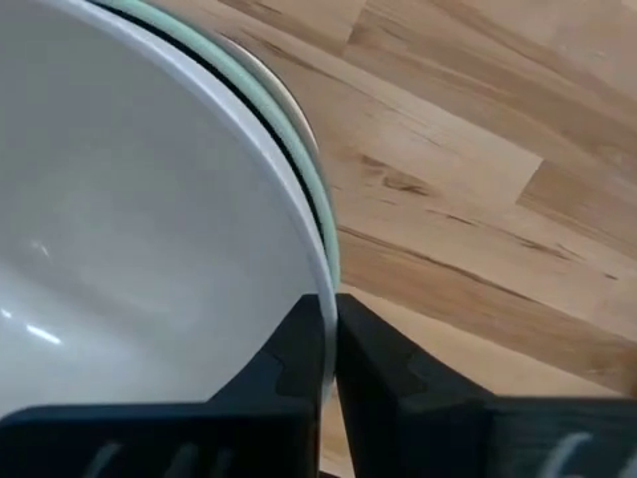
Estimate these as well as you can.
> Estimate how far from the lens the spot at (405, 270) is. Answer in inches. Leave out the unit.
12.3
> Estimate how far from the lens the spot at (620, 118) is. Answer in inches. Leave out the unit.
10.9
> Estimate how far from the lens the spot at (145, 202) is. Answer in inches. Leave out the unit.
5.3
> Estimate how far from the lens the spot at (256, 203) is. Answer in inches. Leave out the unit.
4.7
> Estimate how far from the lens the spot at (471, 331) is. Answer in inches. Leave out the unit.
13.3
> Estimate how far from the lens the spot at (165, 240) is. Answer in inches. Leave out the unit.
5.5
